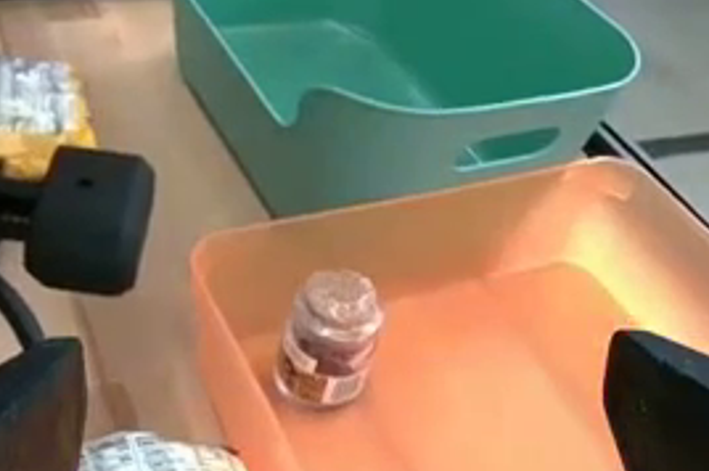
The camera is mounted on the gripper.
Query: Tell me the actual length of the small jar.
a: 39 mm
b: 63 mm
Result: b
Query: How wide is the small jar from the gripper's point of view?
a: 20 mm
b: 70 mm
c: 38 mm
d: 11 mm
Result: c
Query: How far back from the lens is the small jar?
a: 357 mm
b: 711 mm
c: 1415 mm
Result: a
